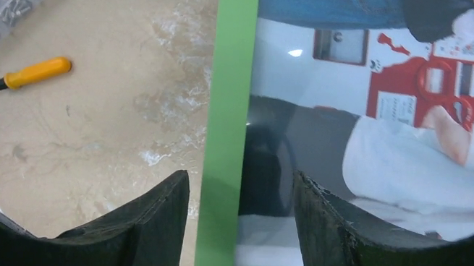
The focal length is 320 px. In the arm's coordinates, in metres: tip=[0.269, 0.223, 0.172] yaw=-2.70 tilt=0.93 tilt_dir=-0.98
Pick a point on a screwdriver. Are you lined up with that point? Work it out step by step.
Screwdriver: at (54, 66)
Where the gripper would land if lowered vertically: (240, 179)
Gap right in the picture ~ -0.233 m
Gap up in the picture ~ 0.107 m
Picture right, in the arm's axes = (cos(yaw), sin(yaw)) = (cos(-2.70), sin(-2.70)) = (-0.904, -0.427)
Picture up, in the arm's axes = (-sin(yaw), cos(yaw)) = (0.427, -0.904)
Move = gap right * picture right + gap up * picture up = -0.233 * (-0.904, -0.427) + 0.107 * (0.427, -0.904) = (0.256, 0.003) m
Target = tip + move = (0.269, 0.223) + (0.256, 0.003) = (0.525, 0.226) m
Length of the move = sqrt(0.256**2 + 0.003**2) = 0.256 m
Lined up (within 0.02 m)? 0.256 >= 0.02, so no
